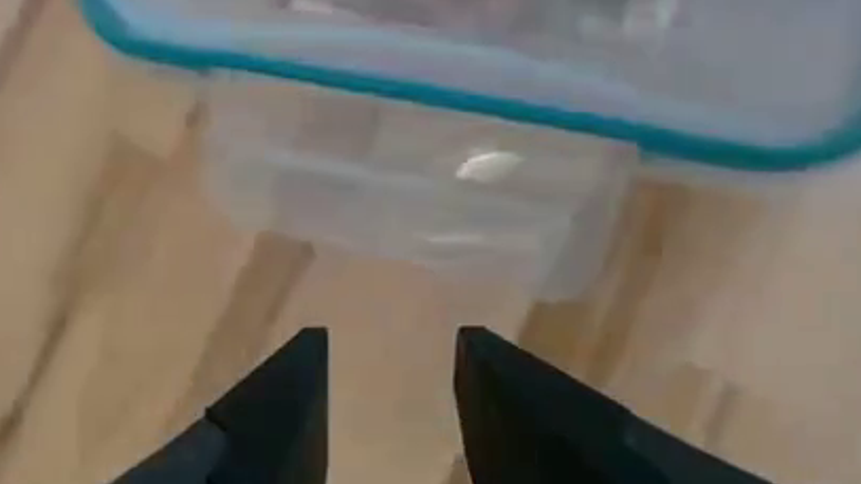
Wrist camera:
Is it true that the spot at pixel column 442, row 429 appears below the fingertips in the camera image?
yes

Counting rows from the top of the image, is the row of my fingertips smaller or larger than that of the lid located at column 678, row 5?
larger

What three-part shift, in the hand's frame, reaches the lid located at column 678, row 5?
9.4cm to the right, 5.3cm up, 12.6cm forward

